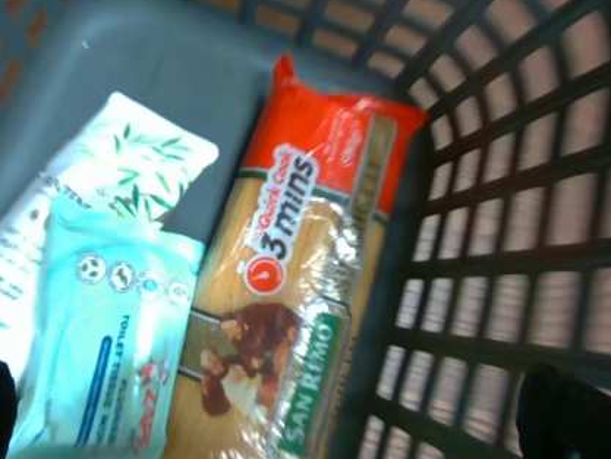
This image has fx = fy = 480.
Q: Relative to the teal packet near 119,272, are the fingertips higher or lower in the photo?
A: lower
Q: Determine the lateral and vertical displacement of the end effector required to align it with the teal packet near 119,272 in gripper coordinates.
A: left by 6.6 centimetres; down by 4.9 centimetres
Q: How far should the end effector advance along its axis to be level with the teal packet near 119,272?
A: 12.1 centimetres
